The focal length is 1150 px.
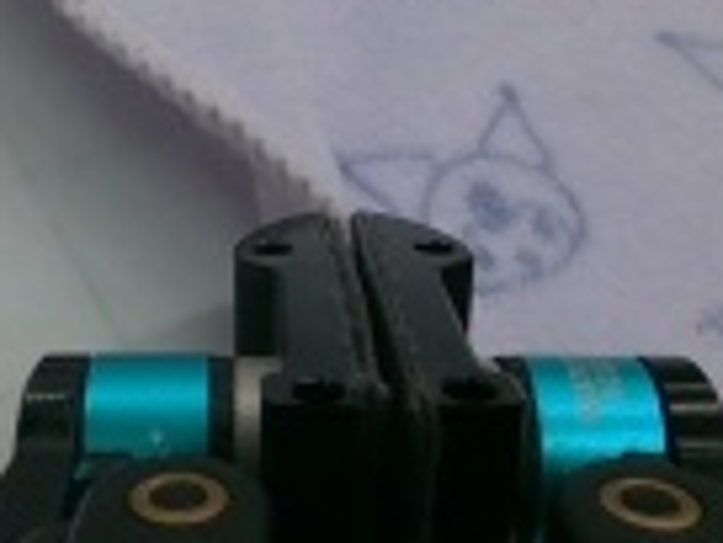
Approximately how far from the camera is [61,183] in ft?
0.396

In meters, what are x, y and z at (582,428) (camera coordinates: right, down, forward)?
(0.015, 0.011, 0.081)

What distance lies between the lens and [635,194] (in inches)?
5.13

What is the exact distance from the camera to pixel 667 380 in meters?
0.083

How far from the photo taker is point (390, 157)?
120mm

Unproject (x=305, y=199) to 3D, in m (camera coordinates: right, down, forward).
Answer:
(-0.005, -0.006, 0.102)

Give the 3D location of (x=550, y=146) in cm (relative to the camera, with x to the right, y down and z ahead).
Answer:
(2.0, -1.4, 13.1)

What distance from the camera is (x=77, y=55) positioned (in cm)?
12.3

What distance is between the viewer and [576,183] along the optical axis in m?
0.128

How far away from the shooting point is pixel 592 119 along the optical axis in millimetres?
136

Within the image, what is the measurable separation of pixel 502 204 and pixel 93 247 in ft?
0.140

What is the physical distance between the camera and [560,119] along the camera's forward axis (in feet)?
0.441

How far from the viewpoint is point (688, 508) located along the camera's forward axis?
0.073 meters

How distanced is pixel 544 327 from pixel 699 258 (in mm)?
23
